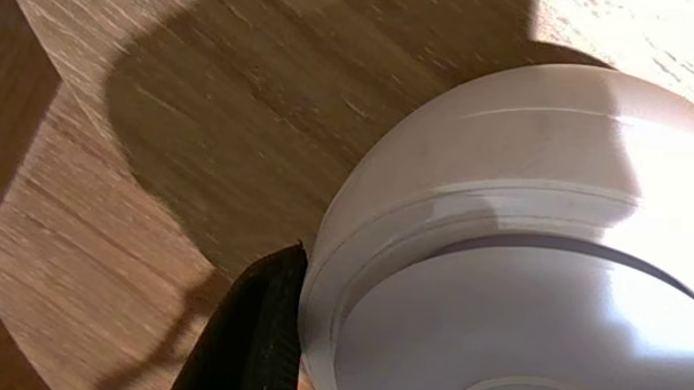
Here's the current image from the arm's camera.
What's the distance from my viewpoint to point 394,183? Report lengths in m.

about 0.102 metres

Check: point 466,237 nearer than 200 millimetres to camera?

yes

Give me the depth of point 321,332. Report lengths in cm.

about 10.9 centimetres

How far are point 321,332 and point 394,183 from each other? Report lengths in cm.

about 2.5 centimetres

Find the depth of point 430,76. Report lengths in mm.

about 154 millimetres

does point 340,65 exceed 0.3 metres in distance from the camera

no

